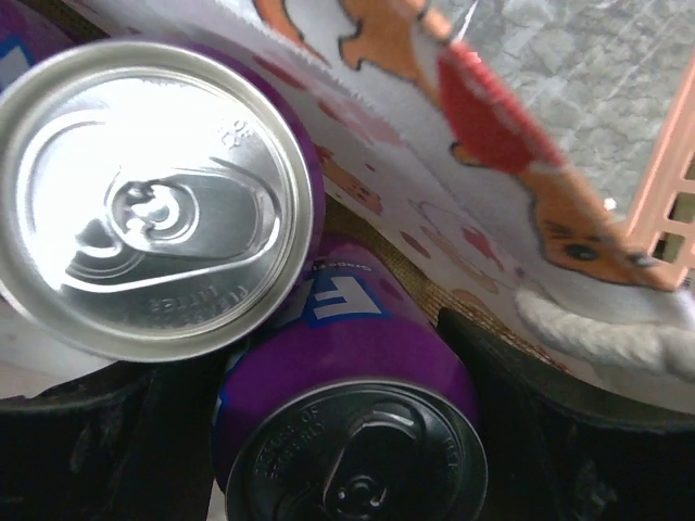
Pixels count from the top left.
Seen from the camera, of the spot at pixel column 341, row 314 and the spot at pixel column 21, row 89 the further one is the spot at pixel column 341, row 314.
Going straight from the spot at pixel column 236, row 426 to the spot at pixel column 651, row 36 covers 0.255 m.
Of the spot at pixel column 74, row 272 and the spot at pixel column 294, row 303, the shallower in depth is the spot at pixel column 74, row 272.
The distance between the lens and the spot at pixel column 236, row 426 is 0.079 m.
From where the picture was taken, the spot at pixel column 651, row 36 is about 0.206 m away.
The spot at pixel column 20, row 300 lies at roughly 0.072 m from the camera.
